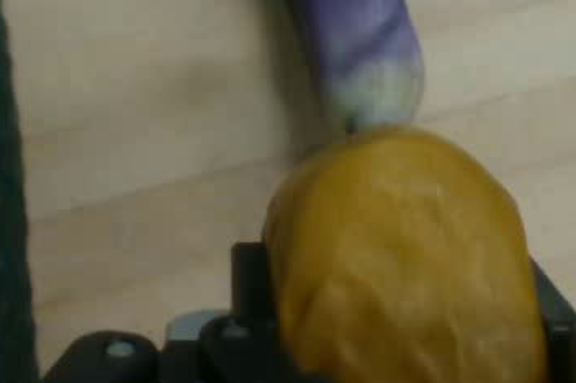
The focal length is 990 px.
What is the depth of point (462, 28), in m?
0.288
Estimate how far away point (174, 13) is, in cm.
28.7
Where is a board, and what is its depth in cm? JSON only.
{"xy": [151, 135], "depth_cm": 27.6}
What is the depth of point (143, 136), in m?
0.276
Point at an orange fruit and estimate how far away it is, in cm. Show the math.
Pixel: (408, 280)
Opposite edges: (277, 315), (533, 275)
Apparent span = sqrt((533 - 277)^2 + (315 - 275)^2) = 259 px
Physical span ≈ 3.9 cm
Depth = focal length * physical span / apparent span = 990 * 3.9 / 259 = 14.9 cm
